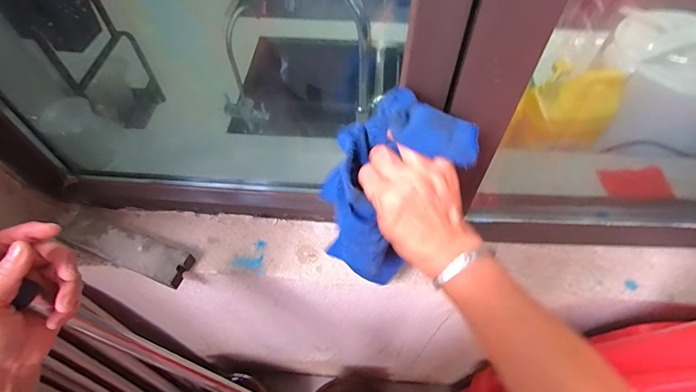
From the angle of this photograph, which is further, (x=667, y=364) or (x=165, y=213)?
(x=165, y=213)

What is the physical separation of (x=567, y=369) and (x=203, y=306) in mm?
621

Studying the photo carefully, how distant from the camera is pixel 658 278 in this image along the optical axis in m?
0.553

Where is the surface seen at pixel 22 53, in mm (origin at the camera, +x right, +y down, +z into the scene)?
(-490, -214, 568)

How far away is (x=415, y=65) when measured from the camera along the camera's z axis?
0.366 metres

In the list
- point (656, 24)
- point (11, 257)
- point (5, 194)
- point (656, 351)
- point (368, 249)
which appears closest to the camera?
point (11, 257)

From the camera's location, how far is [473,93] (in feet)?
1.145

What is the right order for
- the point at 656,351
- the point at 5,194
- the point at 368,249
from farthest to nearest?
the point at 5,194 → the point at 656,351 → the point at 368,249

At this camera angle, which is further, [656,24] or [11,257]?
[656,24]

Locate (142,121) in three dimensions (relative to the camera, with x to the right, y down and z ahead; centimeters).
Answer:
(-49.3, -17.7, 90.4)

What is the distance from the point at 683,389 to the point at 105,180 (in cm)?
81.6

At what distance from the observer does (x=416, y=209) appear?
1.069 feet

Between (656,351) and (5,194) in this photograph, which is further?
(5,194)

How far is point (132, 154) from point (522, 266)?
702 millimetres

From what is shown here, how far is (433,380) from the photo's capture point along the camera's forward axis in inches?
48.37

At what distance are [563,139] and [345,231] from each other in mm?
491

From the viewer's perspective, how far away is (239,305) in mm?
706

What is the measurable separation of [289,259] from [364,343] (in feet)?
1.442

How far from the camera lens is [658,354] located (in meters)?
0.433

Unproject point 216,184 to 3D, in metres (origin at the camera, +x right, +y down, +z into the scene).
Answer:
(-0.211, -0.019, 0.609)

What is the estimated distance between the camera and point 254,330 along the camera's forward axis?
890 mm

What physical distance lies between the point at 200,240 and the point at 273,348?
55.2 cm

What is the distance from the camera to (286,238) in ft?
1.975
